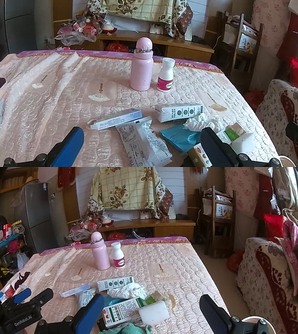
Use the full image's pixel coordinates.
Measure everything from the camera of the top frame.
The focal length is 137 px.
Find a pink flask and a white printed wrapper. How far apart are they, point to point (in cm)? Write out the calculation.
Pink flask: at (142, 67), depth ≈ 40.5 cm
White printed wrapper: at (144, 145), depth ≈ 23.5 cm
Difference in the image plane ≈ 16.7 cm
Depth difference = 40.5 - 23.5 = 17.0 cm
Distance = √(difference in the image plane² + depth difference²) = √(16.7² + 17.0²) = 23.8 cm
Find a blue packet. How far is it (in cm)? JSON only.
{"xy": [177, 138], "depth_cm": 27.5}
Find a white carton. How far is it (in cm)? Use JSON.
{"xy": [178, 112], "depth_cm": 31.0}
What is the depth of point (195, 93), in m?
0.47
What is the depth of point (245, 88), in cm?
128.2
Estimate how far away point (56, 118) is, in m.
0.30
